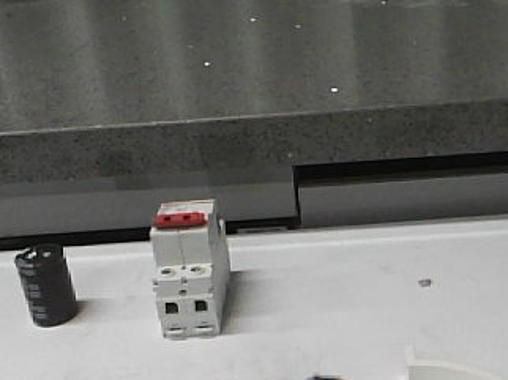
The true length of the small dark cylinder near <41, 265>, not its pixel size, is 0.051 metres.
The distance between the lens and the small dark cylinder near <41, 265> is 0.481 metres.
